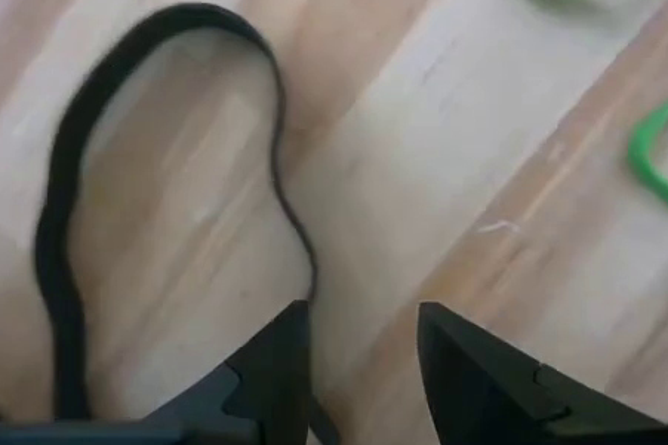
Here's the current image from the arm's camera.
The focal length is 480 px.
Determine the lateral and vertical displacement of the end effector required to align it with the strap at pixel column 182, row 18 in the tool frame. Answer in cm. left: 4.4 centimeters / up: 6.6 centimeters
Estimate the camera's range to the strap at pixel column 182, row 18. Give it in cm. around 11.6 centimeters
